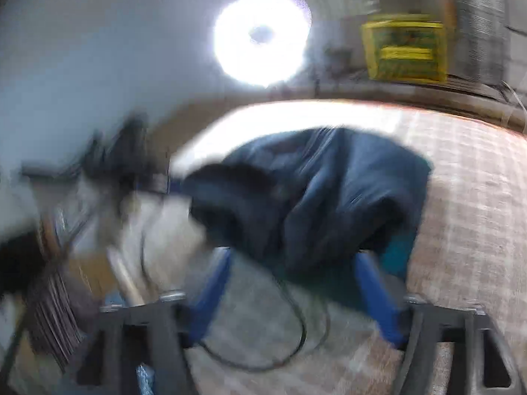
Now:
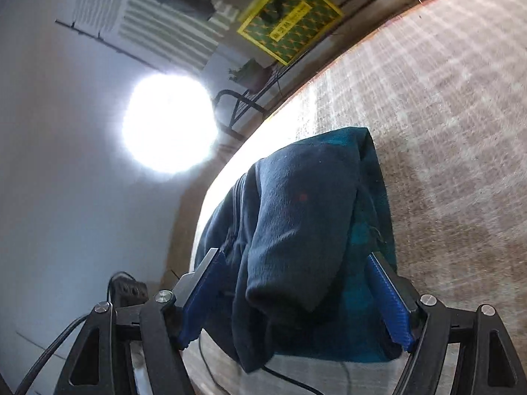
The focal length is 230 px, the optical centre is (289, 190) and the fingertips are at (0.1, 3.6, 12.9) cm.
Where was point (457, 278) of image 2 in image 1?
[443, 291]
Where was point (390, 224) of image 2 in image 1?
[415, 232]
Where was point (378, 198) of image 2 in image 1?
[416, 212]
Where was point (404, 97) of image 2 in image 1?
[462, 172]
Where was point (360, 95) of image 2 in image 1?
[434, 147]
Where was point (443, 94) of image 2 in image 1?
[486, 189]
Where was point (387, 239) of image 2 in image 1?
[409, 239]
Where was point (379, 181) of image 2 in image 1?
[421, 203]
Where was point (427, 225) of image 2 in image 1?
[438, 248]
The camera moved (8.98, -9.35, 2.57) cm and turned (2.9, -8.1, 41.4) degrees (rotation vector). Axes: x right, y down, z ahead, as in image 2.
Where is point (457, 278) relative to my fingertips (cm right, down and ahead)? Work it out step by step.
Same point in image 1: (443, 291)
Lens distortion: too large to triangulate
Depth ≈ 12.8 cm
Right of the camera ≈ 12.5 cm
Down from the camera ≈ 6.6 cm
From the fingertips = (right, down, depth) − fingertips = (12.5, 6.6, 12.8) − (0.1, 3.6, 12.9) = (12.4, 3.0, -0.1) cm
Would closing now pinch that exact spot? no
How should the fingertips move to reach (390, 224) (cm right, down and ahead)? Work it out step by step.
Same point in image 1: (415, 232)
Lens distortion: too large to triangulate
Depth ≈ 19.2 cm
Right of the camera ≈ 9.1 cm
Down from the camera ≈ 3.1 cm
From the fingertips = (right, down, depth) − fingertips = (9.1, 3.1, 19.2) − (0.1, 3.6, 12.9) = (9.0, -0.5, 6.3) cm
Would closing now pinch that exact spot? no
